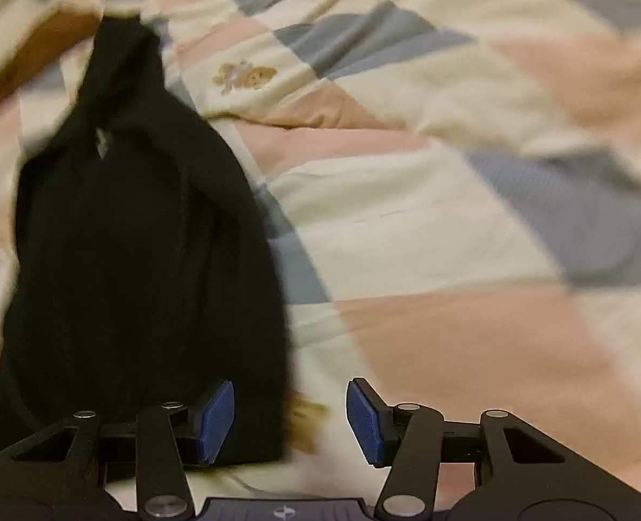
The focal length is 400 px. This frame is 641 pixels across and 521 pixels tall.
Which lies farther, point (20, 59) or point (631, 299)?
point (20, 59)

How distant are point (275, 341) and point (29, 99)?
77.0 cm

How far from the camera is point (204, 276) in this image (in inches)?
11.39

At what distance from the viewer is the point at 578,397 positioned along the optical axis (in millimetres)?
175

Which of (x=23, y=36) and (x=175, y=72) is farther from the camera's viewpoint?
(x=23, y=36)

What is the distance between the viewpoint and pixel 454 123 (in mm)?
289

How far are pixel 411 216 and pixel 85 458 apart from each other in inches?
9.17

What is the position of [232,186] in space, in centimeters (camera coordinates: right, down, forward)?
(-7.0, -6.1, 31.8)

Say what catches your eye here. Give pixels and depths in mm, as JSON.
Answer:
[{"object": "patchwork quilt", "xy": [451, 191], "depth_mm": 259}]

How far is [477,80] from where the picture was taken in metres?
0.297

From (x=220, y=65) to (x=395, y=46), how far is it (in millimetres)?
207

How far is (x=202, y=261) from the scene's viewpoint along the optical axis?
29.4cm

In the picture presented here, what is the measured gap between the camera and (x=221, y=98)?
0.401 m

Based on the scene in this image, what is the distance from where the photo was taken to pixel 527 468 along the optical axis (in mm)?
63

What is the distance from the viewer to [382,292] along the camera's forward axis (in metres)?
0.242

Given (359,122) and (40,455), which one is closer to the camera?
(40,455)

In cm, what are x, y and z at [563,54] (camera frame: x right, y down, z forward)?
(21.3, -18.4, 27.2)

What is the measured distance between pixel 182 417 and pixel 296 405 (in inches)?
5.73
